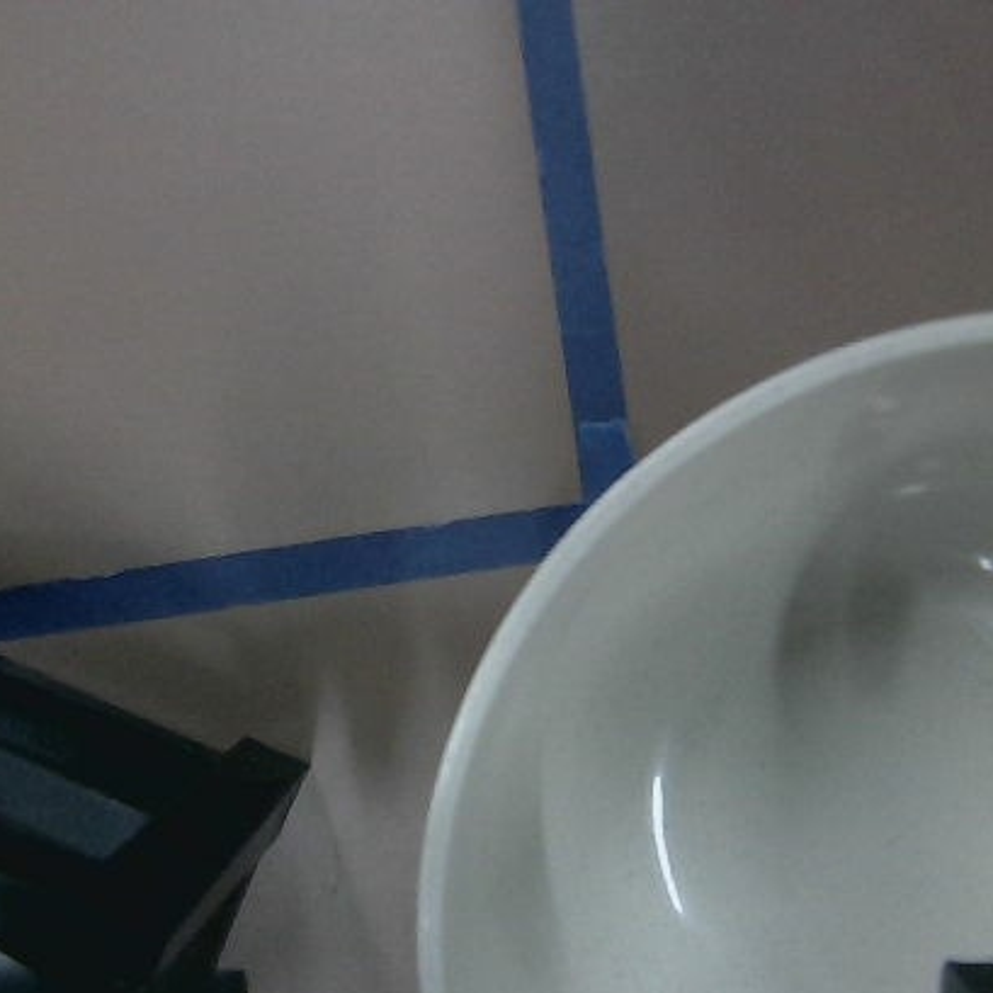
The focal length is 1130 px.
**How far the fingers are from the bowl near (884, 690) in cm? A rough figure will do. Reply in plain English.**
8 cm away.

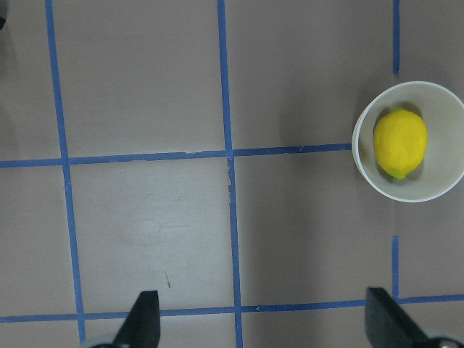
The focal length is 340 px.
**How far the fingers are from the lemon in cm? A rough figure will do. Reply in plain English.**
35 cm away.

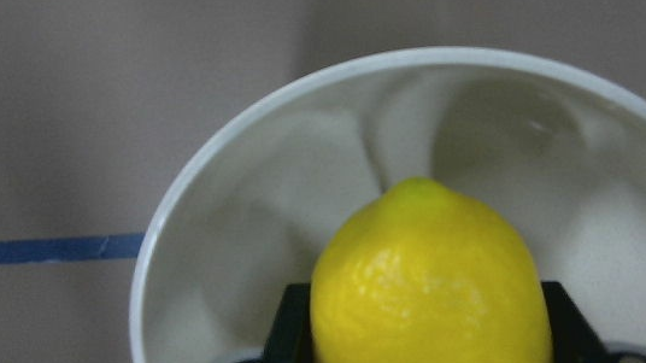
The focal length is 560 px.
**How far the fingers are from the bowl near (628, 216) in cm? A rough figure will do. Reply in plain English.**
7 cm away.

